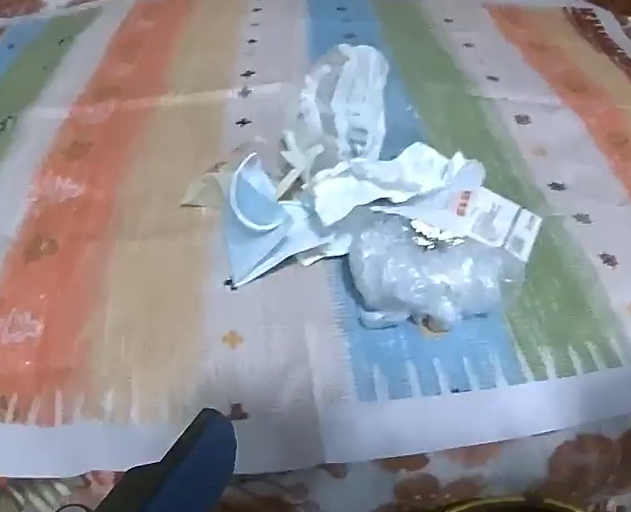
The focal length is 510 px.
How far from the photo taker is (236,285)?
1.304 feet

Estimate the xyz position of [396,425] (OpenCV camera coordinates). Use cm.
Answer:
(4.9, 11.0, 31.5)

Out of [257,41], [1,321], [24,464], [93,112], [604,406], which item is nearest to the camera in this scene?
[24,464]

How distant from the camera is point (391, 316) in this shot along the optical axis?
0.352 meters

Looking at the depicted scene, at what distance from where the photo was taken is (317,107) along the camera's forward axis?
1.399 feet

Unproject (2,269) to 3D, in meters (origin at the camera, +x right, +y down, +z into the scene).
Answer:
(-0.295, 0.009, 0.412)

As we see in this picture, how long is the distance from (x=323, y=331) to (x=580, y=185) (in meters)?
0.341

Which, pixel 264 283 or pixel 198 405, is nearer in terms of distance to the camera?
pixel 198 405

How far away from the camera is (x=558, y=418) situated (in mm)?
320

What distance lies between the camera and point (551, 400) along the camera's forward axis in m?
0.325

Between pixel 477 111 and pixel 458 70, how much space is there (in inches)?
4.38

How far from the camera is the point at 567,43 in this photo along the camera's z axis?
0.786 metres

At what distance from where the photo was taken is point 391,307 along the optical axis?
34.8 cm

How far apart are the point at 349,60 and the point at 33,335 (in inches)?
13.74

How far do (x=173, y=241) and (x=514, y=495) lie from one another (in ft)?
1.139

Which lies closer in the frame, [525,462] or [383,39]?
[525,462]

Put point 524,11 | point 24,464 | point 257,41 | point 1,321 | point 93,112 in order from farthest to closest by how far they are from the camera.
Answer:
1. point 524,11
2. point 257,41
3. point 93,112
4. point 1,321
5. point 24,464

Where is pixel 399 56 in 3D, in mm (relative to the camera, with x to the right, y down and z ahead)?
(110, -287, 688)

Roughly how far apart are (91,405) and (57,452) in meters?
0.042

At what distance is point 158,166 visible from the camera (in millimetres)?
507

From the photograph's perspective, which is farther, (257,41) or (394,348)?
(257,41)

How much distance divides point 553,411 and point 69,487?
344mm

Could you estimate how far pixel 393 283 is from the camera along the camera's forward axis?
1.110 feet
